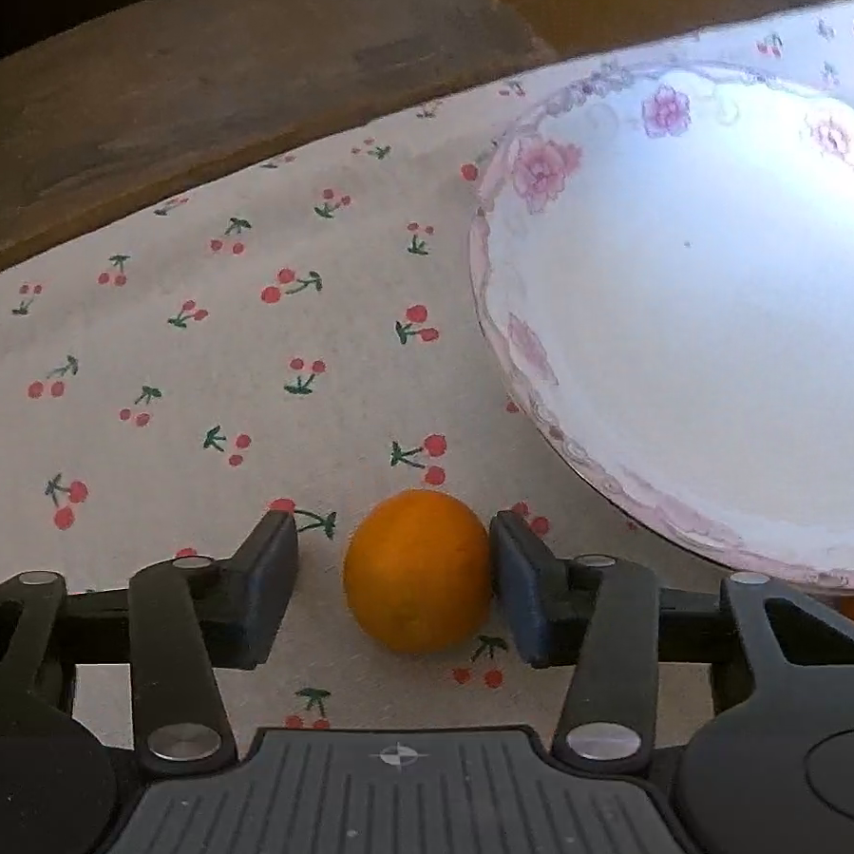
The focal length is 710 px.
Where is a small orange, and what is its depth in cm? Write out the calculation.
Pixel: (418, 555)
Opposite edges: (412, 490), (420, 652)
Apparent size = √((420 − 412)² + (652 − 490)²) = 162 px
Real size ≈ 3.4 cm
Depth = focal length × real size / apparent size = 710 × 3.4 / 162 = 14.9 cm
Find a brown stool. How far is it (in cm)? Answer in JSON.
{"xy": [175, 91], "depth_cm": 27.2}
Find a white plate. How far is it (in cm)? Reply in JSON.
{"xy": [745, 306], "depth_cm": 19.5}
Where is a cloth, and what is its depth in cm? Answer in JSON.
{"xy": [249, 345], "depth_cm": 20.6}
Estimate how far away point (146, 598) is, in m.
0.090
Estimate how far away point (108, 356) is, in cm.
20.6
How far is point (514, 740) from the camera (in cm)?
6.1
